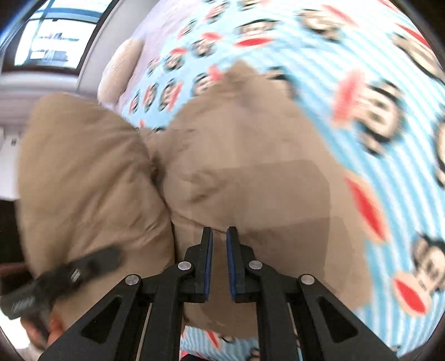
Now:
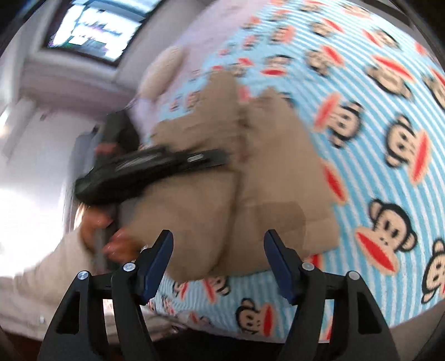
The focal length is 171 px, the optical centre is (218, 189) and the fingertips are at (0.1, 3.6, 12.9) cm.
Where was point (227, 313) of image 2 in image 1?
[235, 357]
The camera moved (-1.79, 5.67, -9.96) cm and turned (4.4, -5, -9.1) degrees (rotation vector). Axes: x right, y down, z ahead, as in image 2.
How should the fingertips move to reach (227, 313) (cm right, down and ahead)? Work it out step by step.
Match in image 1: (235, 357)
Lens distortion: too large to triangulate
Depth ≈ 24.5 cm
Right of the camera ≈ 1.6 cm
Down from the camera ≈ 22.0 cm
From the fingertips = (right, down, depth) - fingertips = (1.6, 22.0, 24.5) - (0.1, 3.6, 12.9) = (1.5, 18.4, 11.6) cm
Would the fingertips close on that exact spot? no
